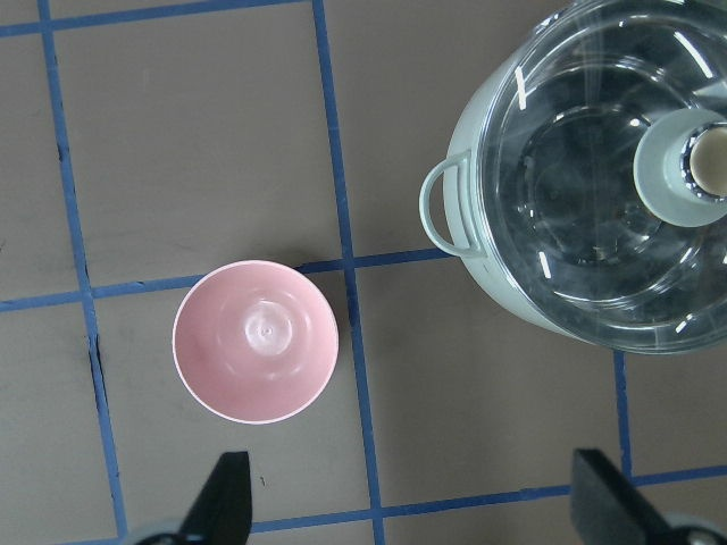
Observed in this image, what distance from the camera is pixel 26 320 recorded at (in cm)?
47.9

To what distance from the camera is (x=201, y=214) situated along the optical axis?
47.4cm

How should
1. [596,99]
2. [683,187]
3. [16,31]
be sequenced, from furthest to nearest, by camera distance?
[16,31] → [596,99] → [683,187]

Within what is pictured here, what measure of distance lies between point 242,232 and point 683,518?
49.6 centimetres

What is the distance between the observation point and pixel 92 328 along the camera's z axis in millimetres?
480

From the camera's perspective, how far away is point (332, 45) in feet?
1.524

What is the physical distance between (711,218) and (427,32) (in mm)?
283

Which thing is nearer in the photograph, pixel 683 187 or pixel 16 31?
pixel 683 187

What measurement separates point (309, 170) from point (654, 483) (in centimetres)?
43.8

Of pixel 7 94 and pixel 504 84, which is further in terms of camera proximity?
pixel 7 94

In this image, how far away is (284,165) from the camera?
0.472 metres

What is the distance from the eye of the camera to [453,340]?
485mm

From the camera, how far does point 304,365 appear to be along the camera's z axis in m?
0.465

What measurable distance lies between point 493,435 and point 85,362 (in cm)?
38.4

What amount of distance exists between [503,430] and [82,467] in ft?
1.298

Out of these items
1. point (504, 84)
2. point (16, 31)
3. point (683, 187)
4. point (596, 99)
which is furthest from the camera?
point (16, 31)

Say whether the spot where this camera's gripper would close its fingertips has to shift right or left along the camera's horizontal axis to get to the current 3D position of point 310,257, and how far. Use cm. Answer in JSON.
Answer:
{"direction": "left", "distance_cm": 6.4}

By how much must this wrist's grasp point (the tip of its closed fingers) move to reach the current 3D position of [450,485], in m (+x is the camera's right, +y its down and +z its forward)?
(0.065, 0.143, 0.335)

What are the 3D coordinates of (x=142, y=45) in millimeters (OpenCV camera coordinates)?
(-199, -199, 462)

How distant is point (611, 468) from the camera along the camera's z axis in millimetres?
132

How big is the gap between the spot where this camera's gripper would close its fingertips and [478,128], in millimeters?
254

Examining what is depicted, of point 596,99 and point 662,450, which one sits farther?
point 662,450

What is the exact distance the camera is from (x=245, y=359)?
1.551ft

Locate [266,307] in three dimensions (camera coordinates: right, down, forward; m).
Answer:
(-0.092, 0.032, 0.473)

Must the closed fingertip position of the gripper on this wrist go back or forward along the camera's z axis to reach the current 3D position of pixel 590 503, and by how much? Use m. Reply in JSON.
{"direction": "back", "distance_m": 0.027}

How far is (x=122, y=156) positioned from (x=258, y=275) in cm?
16.8

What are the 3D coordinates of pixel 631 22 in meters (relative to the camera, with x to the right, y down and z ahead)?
(0.179, -0.171, 0.358)
